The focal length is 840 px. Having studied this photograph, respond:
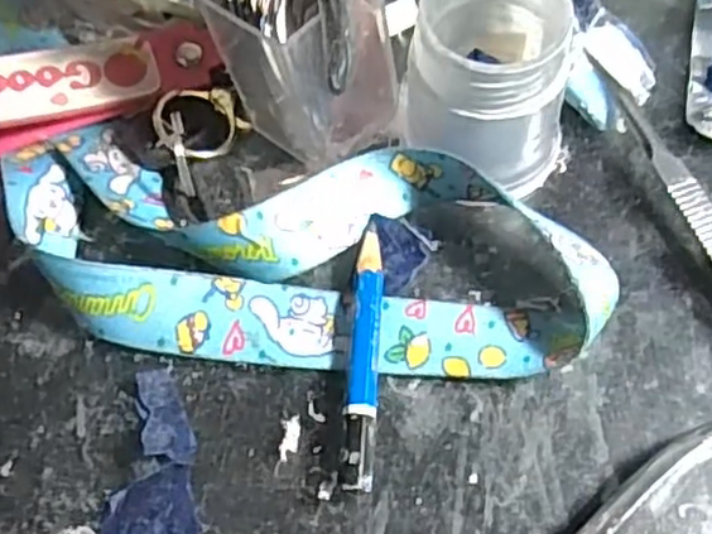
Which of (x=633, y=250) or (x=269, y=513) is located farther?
(x=633, y=250)

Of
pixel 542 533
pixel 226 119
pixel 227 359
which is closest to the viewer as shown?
pixel 542 533

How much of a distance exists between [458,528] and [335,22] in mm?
119

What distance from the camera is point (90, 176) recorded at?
225 millimetres

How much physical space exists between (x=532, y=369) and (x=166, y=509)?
0.300 ft

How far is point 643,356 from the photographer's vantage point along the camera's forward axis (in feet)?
0.682

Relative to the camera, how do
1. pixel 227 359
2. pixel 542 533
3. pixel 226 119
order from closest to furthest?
pixel 542 533, pixel 227 359, pixel 226 119

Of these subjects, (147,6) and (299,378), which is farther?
(147,6)

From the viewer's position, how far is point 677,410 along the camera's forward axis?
200mm

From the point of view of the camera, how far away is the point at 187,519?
0.193m

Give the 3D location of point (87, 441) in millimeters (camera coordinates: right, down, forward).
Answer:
(-64, 42, 204)

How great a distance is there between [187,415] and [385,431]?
0.048 metres

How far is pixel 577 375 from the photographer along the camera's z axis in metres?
0.205

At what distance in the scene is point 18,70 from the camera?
0.233m

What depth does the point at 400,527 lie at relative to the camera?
19.1 centimetres

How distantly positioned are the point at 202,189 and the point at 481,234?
0.249 feet

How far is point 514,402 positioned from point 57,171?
0.449 feet

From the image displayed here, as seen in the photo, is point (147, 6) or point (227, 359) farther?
point (147, 6)

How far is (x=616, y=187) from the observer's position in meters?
0.231

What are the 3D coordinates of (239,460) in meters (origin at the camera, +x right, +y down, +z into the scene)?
(-0.027, 0.045, 0.199)

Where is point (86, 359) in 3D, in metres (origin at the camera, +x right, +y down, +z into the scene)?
(-0.067, 0.023, 0.214)

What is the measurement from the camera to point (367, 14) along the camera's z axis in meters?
0.206

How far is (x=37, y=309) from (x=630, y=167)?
166mm
